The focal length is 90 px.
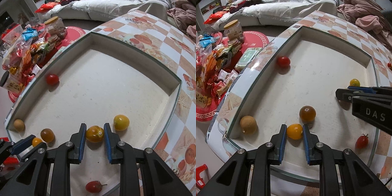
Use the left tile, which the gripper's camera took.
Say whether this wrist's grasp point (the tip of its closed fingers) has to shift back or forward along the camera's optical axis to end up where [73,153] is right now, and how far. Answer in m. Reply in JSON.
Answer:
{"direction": "back", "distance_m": 0.059}

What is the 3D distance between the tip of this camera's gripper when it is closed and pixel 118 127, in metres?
0.033

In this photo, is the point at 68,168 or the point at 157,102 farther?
the point at 157,102

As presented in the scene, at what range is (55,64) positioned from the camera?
15.8 centimetres

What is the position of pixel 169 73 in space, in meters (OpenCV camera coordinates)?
(0.122, -0.044, 0.120)

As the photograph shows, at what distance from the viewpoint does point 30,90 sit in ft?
0.465

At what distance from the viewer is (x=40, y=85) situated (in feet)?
0.516

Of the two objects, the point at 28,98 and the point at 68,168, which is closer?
the point at 68,168

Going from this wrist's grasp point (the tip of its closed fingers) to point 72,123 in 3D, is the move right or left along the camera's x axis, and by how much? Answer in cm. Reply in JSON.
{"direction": "left", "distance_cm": 3.6}

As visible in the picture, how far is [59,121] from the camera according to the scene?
0.464ft

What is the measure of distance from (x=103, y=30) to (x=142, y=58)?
0.164 m

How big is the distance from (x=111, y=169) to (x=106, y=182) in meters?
0.026

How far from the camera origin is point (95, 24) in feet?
3.718

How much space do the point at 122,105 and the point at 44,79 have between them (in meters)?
0.150

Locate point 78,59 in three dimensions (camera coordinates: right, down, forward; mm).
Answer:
(-40, -82, 185)

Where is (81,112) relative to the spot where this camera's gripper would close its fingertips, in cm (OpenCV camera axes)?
(-2.2, -2.1, 1.6)

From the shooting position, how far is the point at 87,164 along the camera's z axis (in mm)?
113

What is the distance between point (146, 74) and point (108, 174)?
0.600 feet

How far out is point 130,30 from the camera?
0.211 m

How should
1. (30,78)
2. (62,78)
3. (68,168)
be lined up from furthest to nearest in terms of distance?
(30,78), (62,78), (68,168)

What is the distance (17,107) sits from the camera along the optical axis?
0.421 ft

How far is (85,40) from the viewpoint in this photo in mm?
175

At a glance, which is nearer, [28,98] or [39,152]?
[39,152]

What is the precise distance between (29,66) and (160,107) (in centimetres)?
58.8

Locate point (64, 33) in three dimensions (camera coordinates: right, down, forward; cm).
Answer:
(-24.2, -48.8, 53.9)

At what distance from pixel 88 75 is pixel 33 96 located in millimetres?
118

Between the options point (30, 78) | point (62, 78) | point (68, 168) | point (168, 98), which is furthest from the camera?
point (30, 78)
